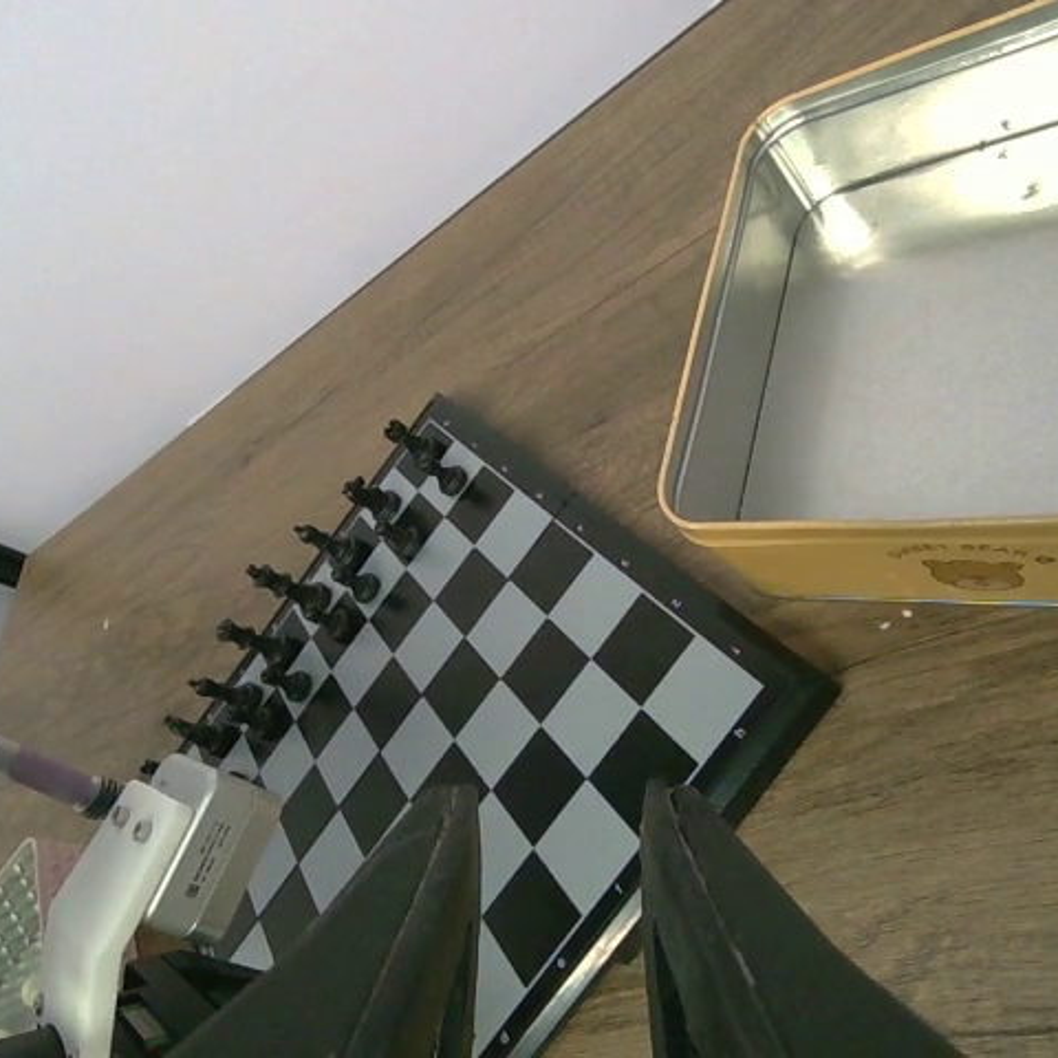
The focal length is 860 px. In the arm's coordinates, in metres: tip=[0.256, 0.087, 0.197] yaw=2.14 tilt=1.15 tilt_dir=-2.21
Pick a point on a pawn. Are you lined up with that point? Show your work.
Pawn: pixel (296, 684)
Where the gripper would land if lowered straight down: (1012, 986)
Gap right in the picture ≈ -0.285 m
Gap up in the picture ≈ 0.147 m
Picture right, in the arm's axes = (cos(yaw), sin(yaw)) = (cos(2.14), sin(2.14)) = (-0.539, 0.842)
Picture up, in the arm's axes = (-sin(yaw), cos(yaw)) = (-0.842, -0.539)
Move = gap right · picture right + gap up · picture up = -0.285 · (-0.539, 0.842) + 0.147 · (-0.842, -0.539) = (0.030, -0.319) m
New position = tip + move = (0.256, 0.087) + (0.030, -0.319) = (0.286, -0.232) m
Length of the move = √(0.030² + (-0.319)²) = 0.320 m
Lined up (within 0.02 m)? 0.320 ≥ 0.02, so no
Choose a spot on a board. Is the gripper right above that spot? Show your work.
Board: pixel (536, 662)
Where the gripper would land if lowered straight down: (1012, 986)
Gap right in the picture ≈ -0.139 m
Gap up in the picture ≈ 0.121 m
Picture right, in the arm's axes = (cos(yaw), sin(yaw)) = (cos(2.14), sin(2.14)) = (-0.539, 0.842)
Picture up, in the arm's axes = (-sin(yaw), cos(yaw)) = (-0.842, -0.539)
Move = gap right · picture right + gap up · picture up = -0.139 · (-0.539, 0.842) + 0.121 · (-0.842, -0.539) = (-0.027, -0.182) m
New position = tip + move = (0.256, 0.087) + (-0.027, -0.182) = (0.229, -0.095) m
Length of the move = √((-0.027)² + (-0.182)²) = 0.184 m
Lined up (within 0.02 m)? 0.184 ≥ 0.02, so no
